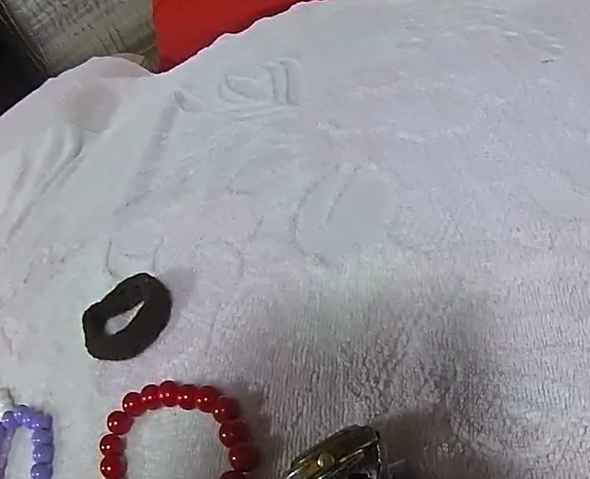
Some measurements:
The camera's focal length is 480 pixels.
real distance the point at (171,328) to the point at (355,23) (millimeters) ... 316
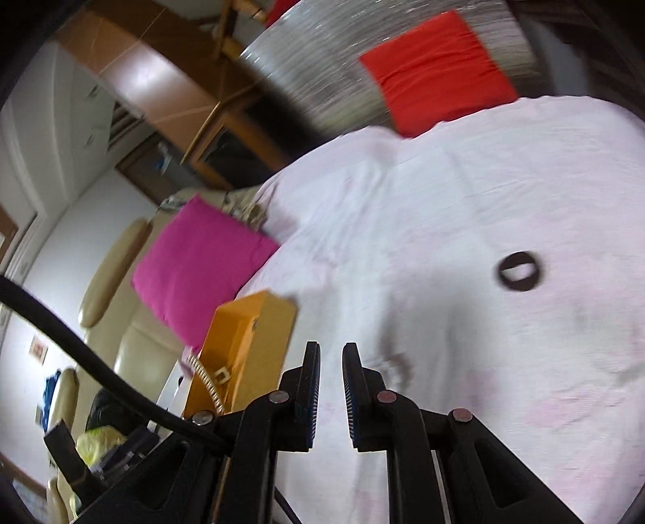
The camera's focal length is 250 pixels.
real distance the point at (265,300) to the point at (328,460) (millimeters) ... 226
